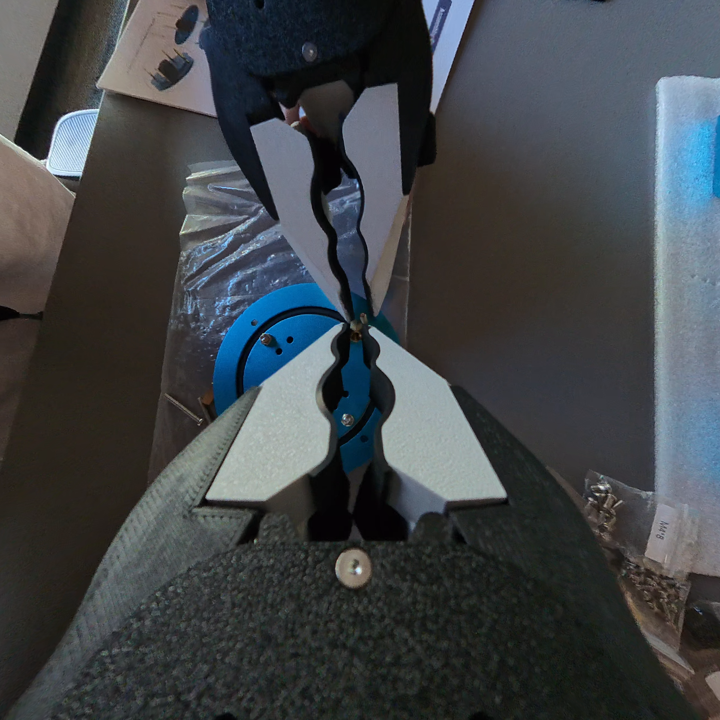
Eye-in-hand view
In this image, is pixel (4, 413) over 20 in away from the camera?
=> no
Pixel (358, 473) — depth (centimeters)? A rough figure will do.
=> 20 cm
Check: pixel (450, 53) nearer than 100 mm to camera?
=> no
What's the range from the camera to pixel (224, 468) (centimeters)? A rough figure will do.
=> 7 cm
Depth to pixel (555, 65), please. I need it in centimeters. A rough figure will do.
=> 22 cm
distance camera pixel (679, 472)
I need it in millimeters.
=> 175 mm
